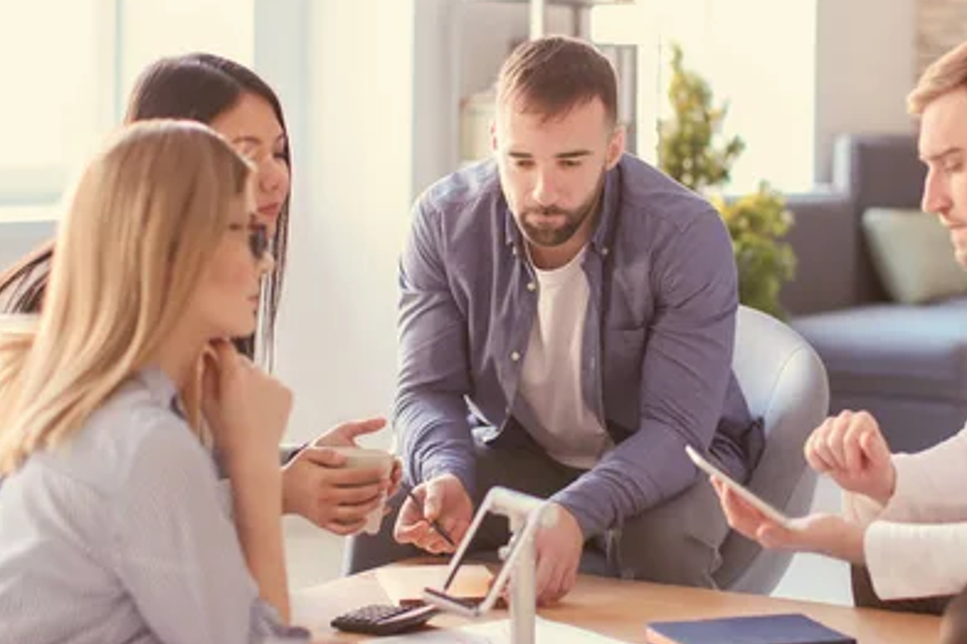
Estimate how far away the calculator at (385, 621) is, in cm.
243.9
